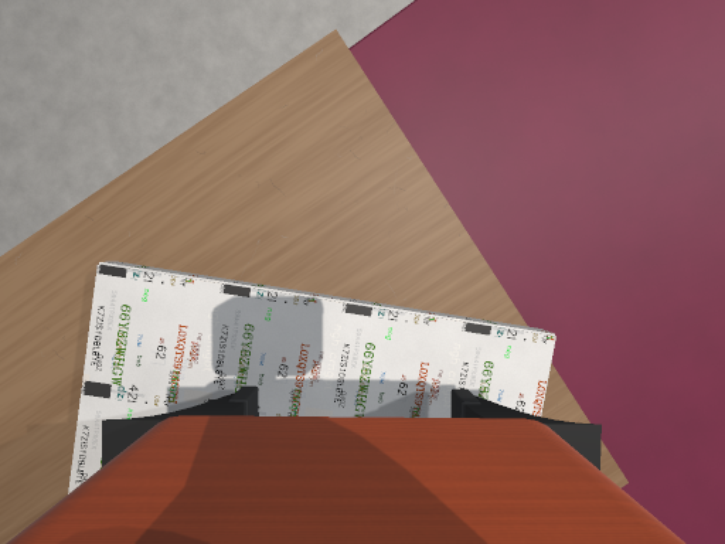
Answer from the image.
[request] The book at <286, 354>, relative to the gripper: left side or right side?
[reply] Left
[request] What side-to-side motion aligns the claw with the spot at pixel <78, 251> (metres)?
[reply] Left by 0.141 m
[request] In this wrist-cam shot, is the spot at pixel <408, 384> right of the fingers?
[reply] Yes
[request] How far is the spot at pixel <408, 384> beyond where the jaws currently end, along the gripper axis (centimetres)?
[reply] About 1.3 cm
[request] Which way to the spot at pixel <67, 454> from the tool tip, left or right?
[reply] Left
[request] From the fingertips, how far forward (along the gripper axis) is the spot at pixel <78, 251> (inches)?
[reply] About 0.9 in
